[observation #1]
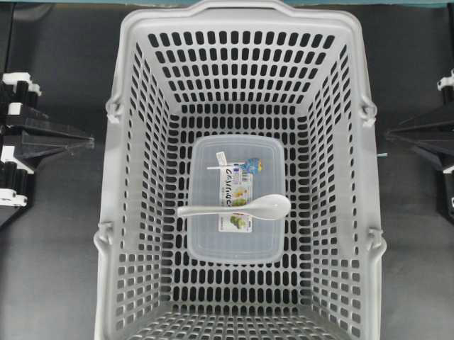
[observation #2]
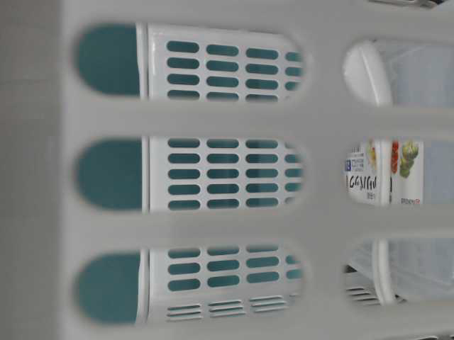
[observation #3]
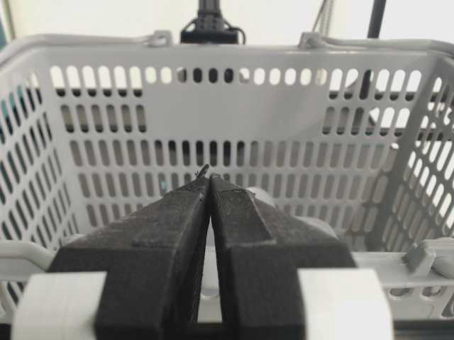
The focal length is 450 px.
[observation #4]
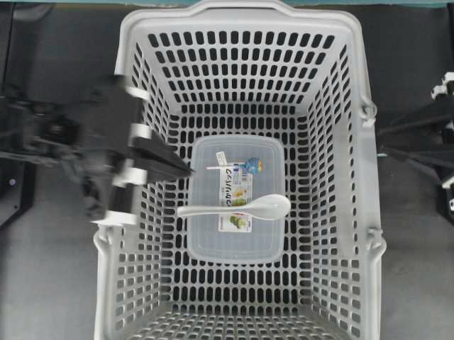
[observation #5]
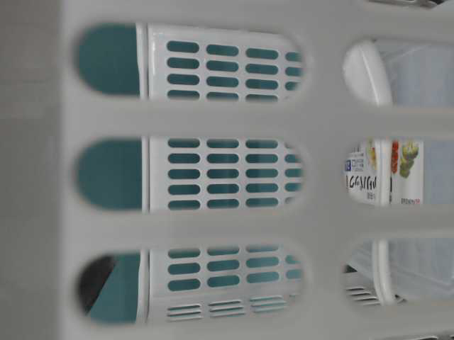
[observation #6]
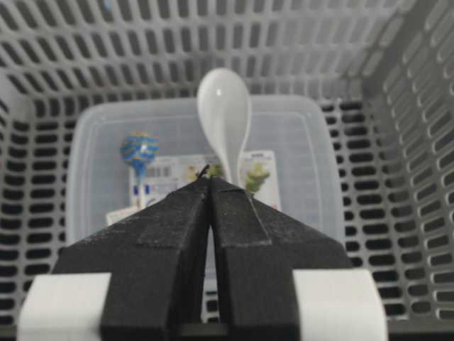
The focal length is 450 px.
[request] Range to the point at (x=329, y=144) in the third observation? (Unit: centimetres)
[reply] The camera sees the point at (x=329, y=144) in the third observation at a depth of 52.6 cm.
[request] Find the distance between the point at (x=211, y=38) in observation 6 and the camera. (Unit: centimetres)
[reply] The depth of the point at (x=211, y=38) in observation 6 is 41.1 cm.
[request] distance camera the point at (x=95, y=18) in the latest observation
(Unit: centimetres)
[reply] In camera coordinates, the point at (x=95, y=18) in the latest observation has a depth of 37.8 cm.
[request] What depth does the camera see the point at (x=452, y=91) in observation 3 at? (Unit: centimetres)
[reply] The point at (x=452, y=91) in observation 3 sits 41.7 cm from the camera.
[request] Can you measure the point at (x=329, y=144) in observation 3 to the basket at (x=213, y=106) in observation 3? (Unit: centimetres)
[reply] A straight line from the point at (x=329, y=144) in observation 3 to the basket at (x=213, y=106) in observation 3 would be 14.5 cm long.
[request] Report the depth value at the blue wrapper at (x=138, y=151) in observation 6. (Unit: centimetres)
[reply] The blue wrapper at (x=138, y=151) in observation 6 lies at roughly 33.3 cm from the camera.
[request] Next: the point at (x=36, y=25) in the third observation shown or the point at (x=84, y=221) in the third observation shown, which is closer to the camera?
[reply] Between the point at (x=36, y=25) in the third observation shown and the point at (x=84, y=221) in the third observation shown, the one closer to the camera is the point at (x=84, y=221) in the third observation shown.
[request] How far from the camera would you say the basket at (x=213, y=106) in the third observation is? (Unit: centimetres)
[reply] The camera's distance to the basket at (x=213, y=106) in the third observation comes out to 48.9 cm.
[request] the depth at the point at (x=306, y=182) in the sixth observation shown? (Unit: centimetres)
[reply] The scene depth at the point at (x=306, y=182) in the sixth observation shown is 35.3 cm.
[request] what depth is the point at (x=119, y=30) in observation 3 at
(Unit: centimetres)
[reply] The z-distance from the camera to the point at (x=119, y=30) in observation 3 is 117.6 cm.
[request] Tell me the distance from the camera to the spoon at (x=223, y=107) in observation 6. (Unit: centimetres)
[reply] The spoon at (x=223, y=107) in observation 6 is at a depth of 35.7 cm.
